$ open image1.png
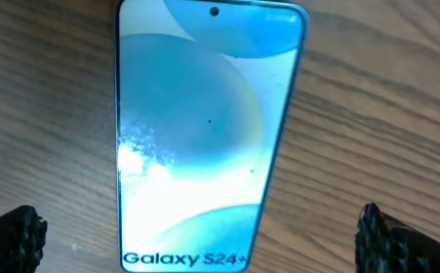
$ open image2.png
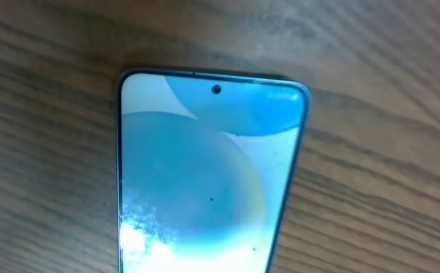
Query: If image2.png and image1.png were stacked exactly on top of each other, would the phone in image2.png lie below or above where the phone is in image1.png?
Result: below
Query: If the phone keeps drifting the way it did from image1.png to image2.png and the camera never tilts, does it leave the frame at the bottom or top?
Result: bottom
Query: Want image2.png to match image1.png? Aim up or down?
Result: down
